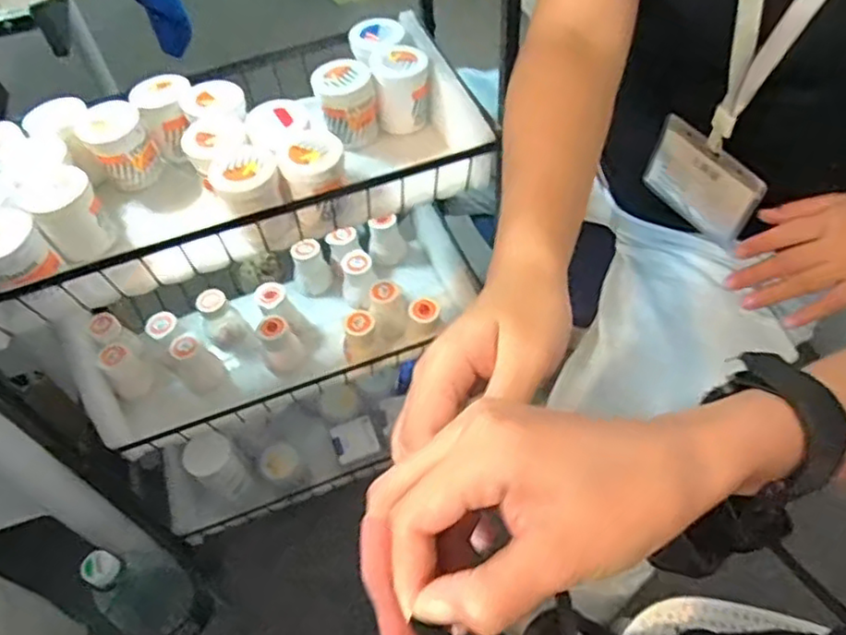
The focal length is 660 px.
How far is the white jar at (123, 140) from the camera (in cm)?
62.6
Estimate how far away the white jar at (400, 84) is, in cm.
65.5
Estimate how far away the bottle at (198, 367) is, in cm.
78.3
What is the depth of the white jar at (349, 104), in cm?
64.5
